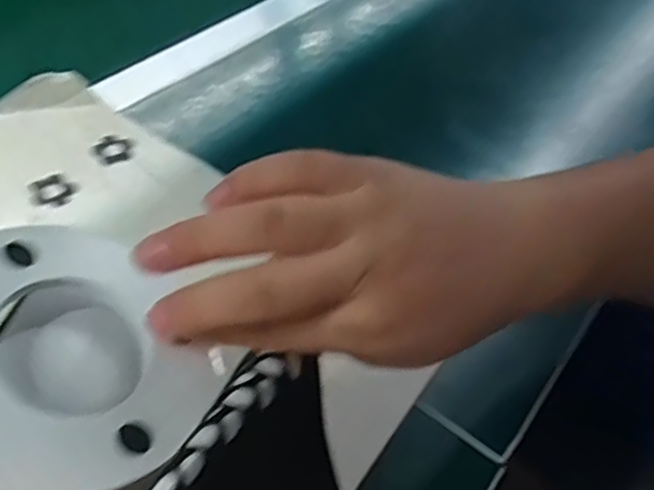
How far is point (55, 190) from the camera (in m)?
0.424
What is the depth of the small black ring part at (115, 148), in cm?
45.4
